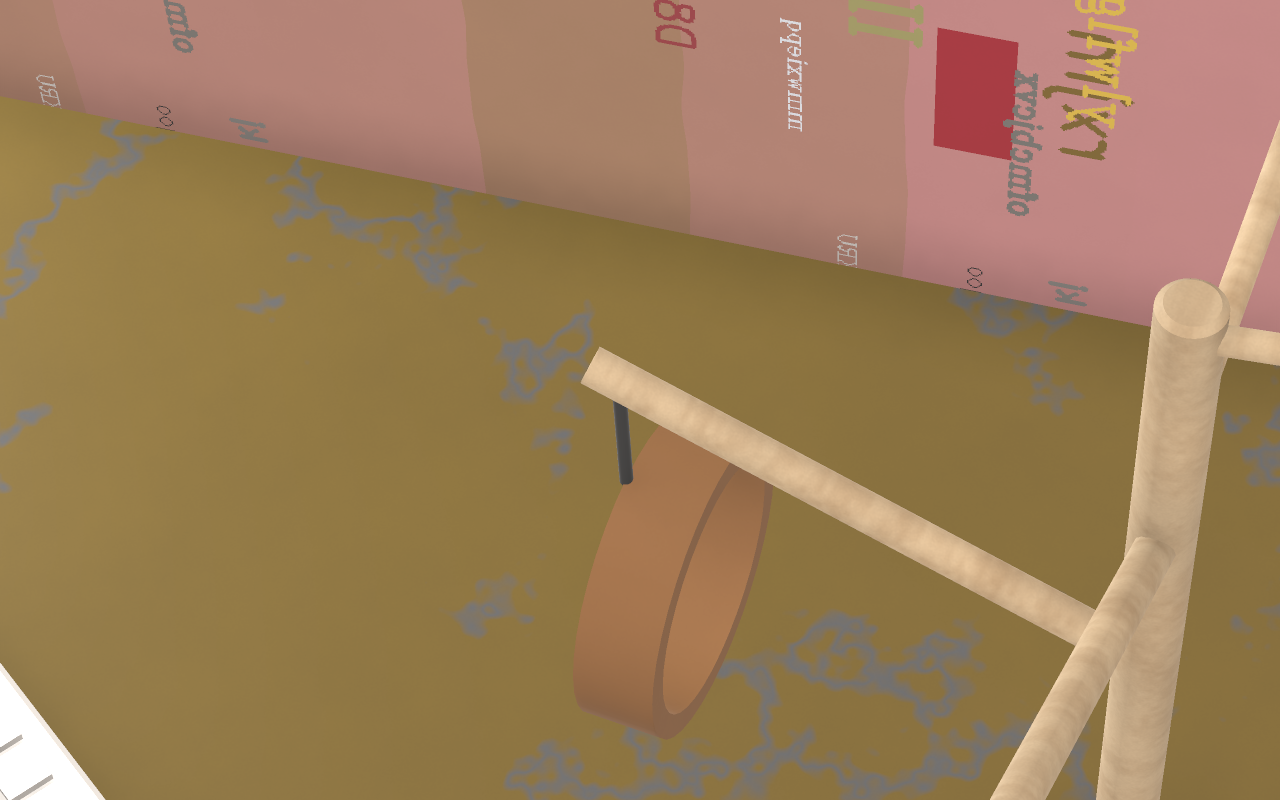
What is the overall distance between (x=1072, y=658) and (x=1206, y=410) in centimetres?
6.7

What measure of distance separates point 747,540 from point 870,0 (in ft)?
0.688

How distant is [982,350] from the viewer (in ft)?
4.183

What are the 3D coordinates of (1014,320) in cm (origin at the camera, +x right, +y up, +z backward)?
(13.2, 2.8, -128.2)

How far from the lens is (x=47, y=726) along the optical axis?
1187mm

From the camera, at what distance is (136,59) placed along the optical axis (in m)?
1.322

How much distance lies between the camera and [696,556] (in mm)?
1076

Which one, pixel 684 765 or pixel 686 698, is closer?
pixel 686 698

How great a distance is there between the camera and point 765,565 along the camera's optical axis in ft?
4.023

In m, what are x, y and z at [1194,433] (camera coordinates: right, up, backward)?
(0.133, -0.008, -0.871)

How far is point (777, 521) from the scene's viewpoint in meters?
1.236

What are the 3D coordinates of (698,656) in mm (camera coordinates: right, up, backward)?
(17, -75, -1066)

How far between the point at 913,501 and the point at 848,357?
6.5cm

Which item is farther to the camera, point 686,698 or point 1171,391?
point 686,698

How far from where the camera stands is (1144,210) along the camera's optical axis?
122.8cm

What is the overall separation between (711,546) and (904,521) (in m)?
0.121

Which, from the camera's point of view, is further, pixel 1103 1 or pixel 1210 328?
pixel 1103 1

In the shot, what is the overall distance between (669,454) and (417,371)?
0.286 m

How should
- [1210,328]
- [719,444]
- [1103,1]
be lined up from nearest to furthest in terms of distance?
1. [1210,328]
2. [719,444]
3. [1103,1]

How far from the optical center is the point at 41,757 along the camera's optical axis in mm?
1178

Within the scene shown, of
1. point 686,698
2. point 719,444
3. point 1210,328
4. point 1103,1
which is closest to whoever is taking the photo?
point 1210,328

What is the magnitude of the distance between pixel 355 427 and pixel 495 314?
0.222 feet

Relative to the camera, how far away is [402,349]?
1286 mm
